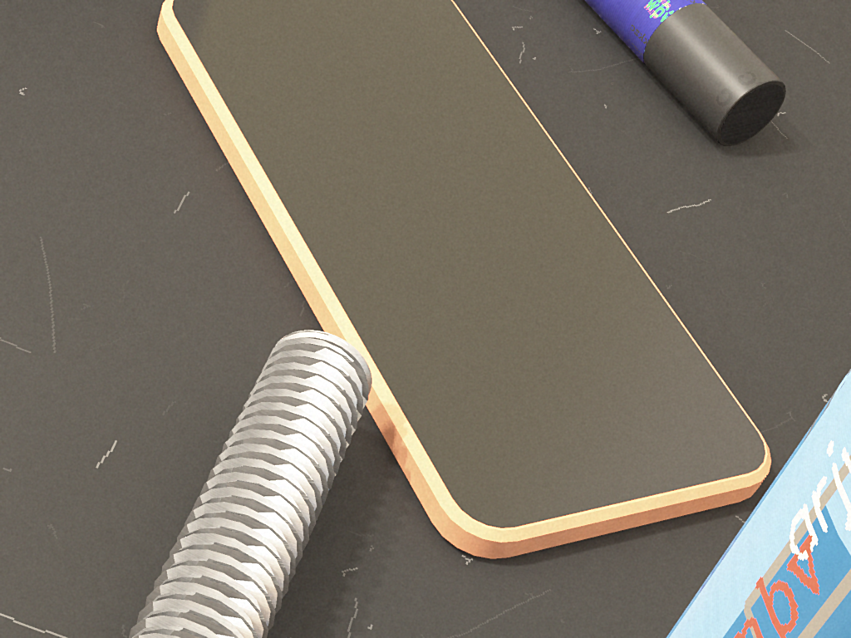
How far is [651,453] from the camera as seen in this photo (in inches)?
13.99

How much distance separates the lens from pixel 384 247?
1.224 ft

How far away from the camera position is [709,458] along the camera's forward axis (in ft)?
1.18

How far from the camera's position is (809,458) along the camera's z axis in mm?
215

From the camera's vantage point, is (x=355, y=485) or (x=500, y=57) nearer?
(x=355, y=485)

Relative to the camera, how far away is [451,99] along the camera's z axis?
415mm

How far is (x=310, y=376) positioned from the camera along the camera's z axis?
1.045ft

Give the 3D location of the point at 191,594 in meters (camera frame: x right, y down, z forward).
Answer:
(-0.036, 0.042, 0.281)

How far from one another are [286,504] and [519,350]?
0.08 meters

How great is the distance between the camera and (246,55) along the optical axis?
40.4cm

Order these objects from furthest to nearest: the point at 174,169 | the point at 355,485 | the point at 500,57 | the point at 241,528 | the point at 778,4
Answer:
the point at 778,4 > the point at 500,57 > the point at 174,169 > the point at 355,485 > the point at 241,528

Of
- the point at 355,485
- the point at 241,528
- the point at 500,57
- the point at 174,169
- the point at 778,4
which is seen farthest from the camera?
the point at 778,4

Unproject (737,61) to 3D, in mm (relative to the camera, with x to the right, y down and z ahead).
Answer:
(75, -62, 440)

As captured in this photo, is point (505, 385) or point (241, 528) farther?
point (505, 385)

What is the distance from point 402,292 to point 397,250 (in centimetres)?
1.2

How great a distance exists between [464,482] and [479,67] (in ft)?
0.42

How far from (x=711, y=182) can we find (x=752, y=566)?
0.23 metres

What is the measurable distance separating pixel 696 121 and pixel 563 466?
139 mm

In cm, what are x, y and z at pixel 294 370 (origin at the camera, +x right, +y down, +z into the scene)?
(-2.3, 0.9, 31.9)

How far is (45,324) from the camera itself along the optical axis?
0.34 m

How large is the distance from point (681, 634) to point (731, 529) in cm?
12.1

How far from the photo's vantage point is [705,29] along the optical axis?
0.45 metres

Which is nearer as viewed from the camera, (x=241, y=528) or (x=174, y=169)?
(x=241, y=528)
